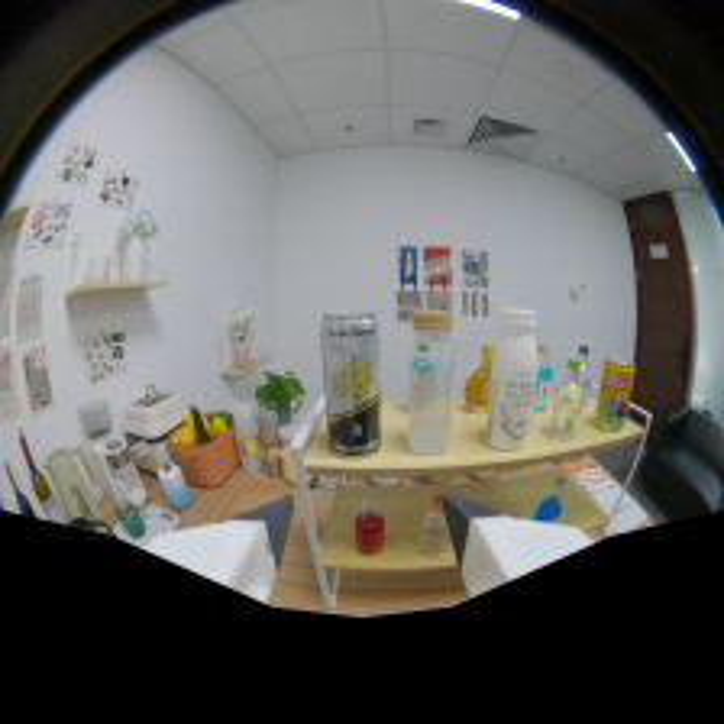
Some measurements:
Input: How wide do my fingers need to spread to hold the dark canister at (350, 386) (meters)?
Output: 0.052 m
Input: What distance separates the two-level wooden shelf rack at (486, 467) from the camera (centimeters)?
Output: 25.1 cm
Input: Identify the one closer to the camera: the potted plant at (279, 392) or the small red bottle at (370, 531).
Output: the small red bottle
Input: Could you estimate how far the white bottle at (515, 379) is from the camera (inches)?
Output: 9.8 in
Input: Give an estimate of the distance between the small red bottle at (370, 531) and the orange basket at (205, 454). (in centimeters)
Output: 53.5 cm
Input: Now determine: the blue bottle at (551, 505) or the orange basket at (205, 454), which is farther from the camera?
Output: the orange basket
